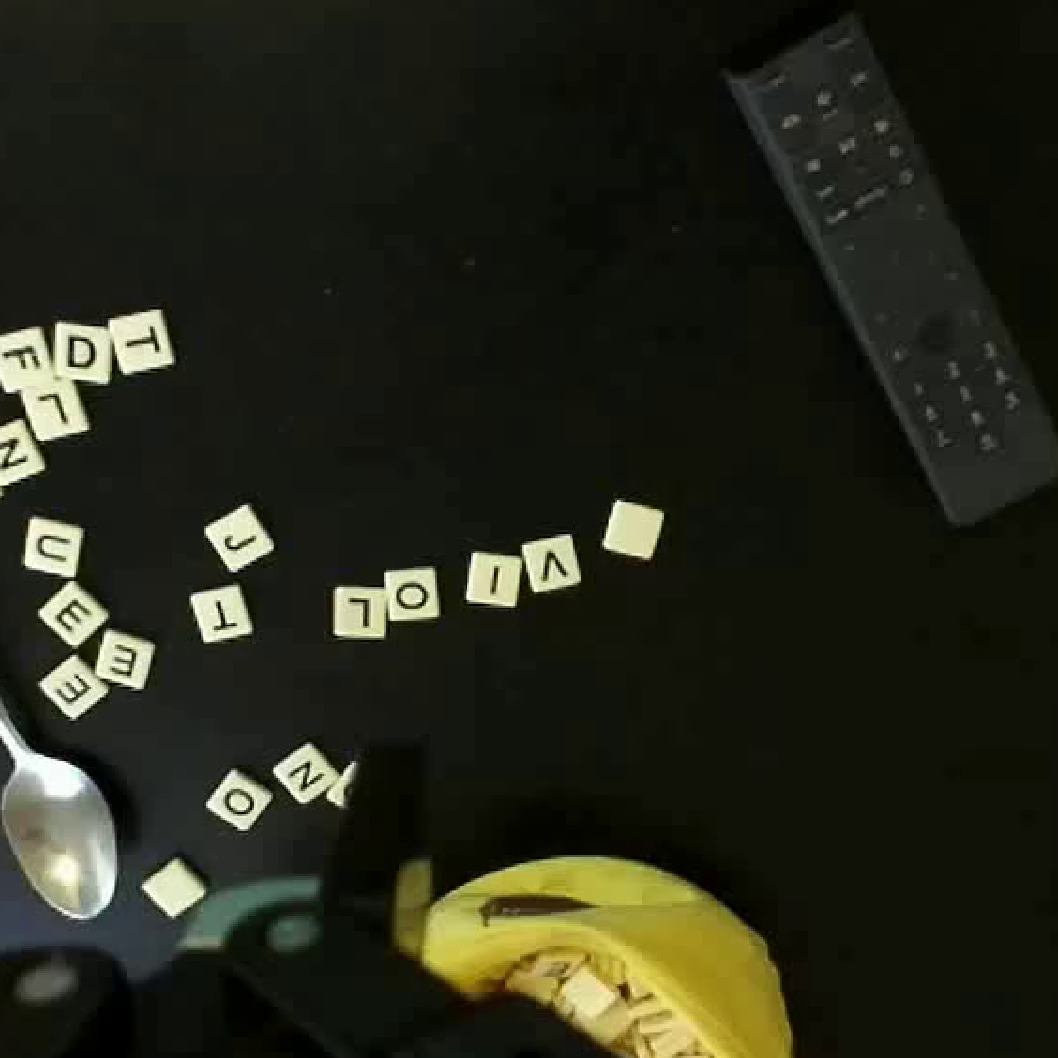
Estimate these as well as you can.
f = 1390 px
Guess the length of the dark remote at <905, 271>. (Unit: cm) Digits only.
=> 17.3
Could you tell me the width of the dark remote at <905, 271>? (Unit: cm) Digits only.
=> 4.5
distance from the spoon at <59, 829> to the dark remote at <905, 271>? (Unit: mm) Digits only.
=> 369
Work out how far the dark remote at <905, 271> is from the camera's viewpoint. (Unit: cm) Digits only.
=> 46.3
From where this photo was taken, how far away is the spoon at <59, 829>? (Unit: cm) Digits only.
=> 53.0
